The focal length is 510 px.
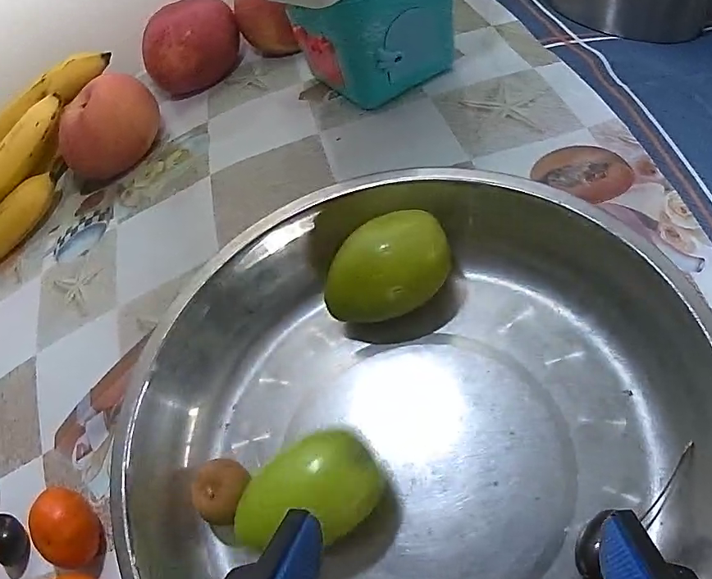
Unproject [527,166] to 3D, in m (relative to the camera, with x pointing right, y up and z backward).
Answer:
(0.081, 0.063, -0.232)

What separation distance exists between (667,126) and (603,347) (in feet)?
0.48

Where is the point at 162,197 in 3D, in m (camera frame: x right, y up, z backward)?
(-0.117, 0.058, -0.285)

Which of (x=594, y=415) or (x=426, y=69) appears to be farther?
(x=426, y=69)

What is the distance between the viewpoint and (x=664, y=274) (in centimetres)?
15.4

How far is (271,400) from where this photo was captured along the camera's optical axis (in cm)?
20.2

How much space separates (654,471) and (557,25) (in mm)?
295

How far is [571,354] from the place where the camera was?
179 millimetres

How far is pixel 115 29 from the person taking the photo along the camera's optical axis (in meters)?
0.35

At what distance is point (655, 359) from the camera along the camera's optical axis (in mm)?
158

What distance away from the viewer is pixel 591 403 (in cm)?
16.8

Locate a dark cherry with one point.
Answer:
(590,545)

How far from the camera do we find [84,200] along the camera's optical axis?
31.6 cm

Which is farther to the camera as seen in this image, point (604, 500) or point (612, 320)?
point (612, 320)

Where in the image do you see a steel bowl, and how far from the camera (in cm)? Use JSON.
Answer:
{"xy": [665, 348], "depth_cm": 15.5}

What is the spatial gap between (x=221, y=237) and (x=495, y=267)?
138 millimetres

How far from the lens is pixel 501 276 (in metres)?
0.20

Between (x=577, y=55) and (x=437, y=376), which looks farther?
(x=577, y=55)

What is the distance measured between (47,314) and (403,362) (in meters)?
0.22
